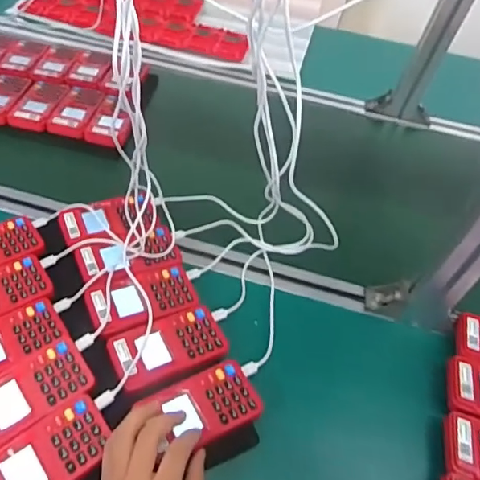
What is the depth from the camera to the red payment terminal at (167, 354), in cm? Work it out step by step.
Opposite edges: (113, 369), (219, 326)
True span across the view ~ 11.8 cm
Span in pixels = sqrt((219 - 113)**2 + (369 - 326)**2) = 114 px
Focal length ~ 490 px
Distance = focal length * true span / span in pixels = 490 * 11.8 / 114 = 50.7 cm
